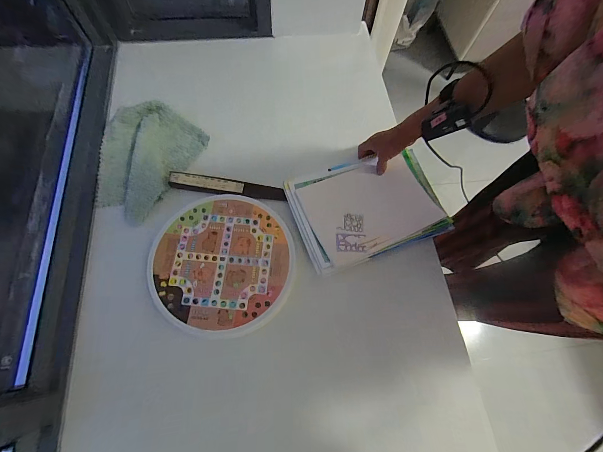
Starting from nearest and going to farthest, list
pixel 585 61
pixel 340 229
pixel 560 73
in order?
pixel 585 61
pixel 560 73
pixel 340 229

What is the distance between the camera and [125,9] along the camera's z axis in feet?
2.391

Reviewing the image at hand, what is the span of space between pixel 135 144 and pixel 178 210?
0.198 metres

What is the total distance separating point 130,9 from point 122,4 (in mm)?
19

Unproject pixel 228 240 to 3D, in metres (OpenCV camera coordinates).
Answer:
(-0.144, 0.029, 0.559)

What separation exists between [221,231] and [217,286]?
11.0 cm

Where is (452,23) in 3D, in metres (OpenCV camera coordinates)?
(0.800, -1.075, 1.505)

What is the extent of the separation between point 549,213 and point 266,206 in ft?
1.514

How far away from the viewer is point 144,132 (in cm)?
64.9

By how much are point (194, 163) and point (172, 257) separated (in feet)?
0.746

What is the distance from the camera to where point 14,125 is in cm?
65.9

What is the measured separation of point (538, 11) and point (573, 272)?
311 mm

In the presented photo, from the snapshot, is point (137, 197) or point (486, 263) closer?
point (137, 197)

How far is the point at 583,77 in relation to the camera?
250 millimetres

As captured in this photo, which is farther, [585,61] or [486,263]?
[486,263]

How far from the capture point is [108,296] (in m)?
0.542

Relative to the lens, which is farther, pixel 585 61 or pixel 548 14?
pixel 548 14

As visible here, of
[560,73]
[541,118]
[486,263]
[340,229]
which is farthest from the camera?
[486,263]

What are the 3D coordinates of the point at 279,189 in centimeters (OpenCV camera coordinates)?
(-4.8, -7.8, 61.5)

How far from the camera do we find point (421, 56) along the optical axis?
158.1 cm

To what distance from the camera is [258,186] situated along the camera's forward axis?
0.615 m

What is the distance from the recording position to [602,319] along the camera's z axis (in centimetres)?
39.8

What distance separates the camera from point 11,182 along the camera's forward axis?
0.653 m
